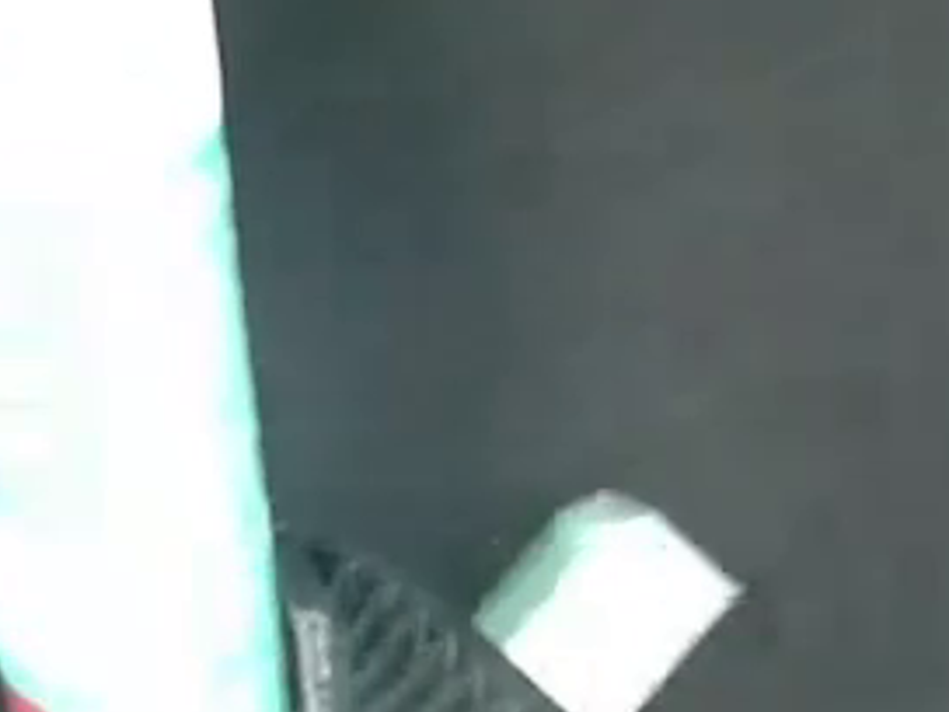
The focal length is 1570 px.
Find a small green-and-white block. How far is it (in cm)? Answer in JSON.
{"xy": [605, 602], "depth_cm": 19.3}
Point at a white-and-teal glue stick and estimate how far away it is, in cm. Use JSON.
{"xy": [75, 413], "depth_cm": 10.6}
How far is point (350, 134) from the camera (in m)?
0.186
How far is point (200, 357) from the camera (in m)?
0.110
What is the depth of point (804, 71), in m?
0.193
